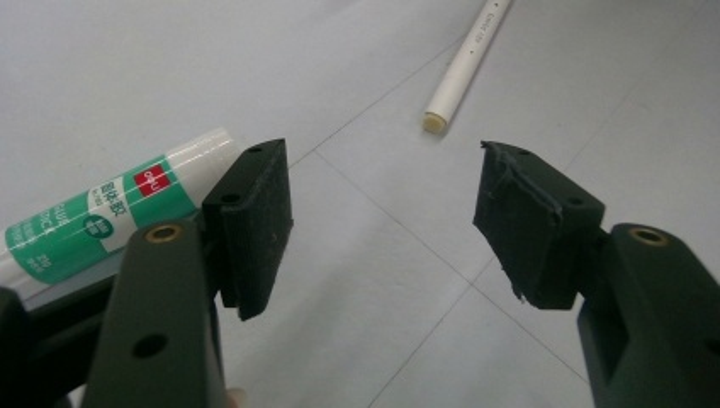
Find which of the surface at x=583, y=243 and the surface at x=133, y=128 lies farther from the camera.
The surface at x=133, y=128
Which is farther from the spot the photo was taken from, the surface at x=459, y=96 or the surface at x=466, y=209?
The surface at x=459, y=96
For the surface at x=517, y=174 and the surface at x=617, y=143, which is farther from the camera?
The surface at x=617, y=143
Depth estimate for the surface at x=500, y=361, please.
Approx. 13.0 cm
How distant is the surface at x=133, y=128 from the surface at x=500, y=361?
Approx. 19.1 cm
